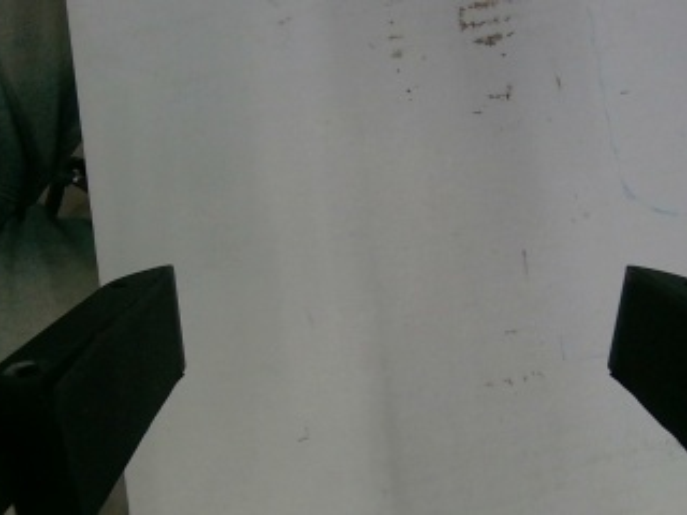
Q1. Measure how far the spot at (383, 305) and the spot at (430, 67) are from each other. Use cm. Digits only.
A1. 14.0

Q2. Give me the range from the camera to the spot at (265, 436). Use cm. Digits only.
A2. 25.7

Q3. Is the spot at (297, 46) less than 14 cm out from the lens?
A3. Nope

